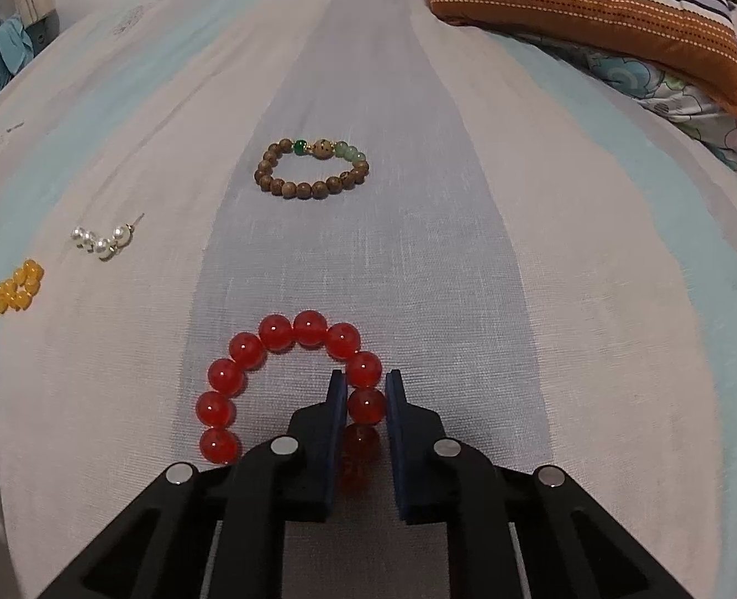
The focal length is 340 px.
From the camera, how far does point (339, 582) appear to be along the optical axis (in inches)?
3.38

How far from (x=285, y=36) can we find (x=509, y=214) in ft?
1.286

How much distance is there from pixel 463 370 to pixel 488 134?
0.184m

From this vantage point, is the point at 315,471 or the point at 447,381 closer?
the point at 315,471

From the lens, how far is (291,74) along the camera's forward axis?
261mm

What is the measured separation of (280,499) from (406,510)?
2.8 cm

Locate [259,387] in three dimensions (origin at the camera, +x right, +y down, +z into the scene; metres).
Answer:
(-0.040, 0.033, 0.119)

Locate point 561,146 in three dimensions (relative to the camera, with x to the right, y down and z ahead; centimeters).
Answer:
(15.9, -12.6, 22.7)

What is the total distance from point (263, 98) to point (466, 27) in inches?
18.07

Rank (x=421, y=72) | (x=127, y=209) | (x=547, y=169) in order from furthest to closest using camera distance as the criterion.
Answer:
(x=421, y=72), (x=547, y=169), (x=127, y=209)

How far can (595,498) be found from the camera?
101mm

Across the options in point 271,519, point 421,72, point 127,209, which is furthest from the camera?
point 421,72

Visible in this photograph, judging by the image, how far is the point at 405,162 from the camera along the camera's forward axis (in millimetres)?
190

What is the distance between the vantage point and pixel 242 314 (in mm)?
132

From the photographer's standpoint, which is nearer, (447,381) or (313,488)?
(313,488)

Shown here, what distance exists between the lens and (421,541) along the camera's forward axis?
3.73 inches

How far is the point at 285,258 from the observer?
147mm

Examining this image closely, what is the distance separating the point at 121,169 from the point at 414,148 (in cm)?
20.3

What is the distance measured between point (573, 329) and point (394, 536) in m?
0.119

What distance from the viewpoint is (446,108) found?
238 millimetres

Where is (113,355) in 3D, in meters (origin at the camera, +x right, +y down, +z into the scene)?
(-0.111, 0.024, 0.116)

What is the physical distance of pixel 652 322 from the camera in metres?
0.144
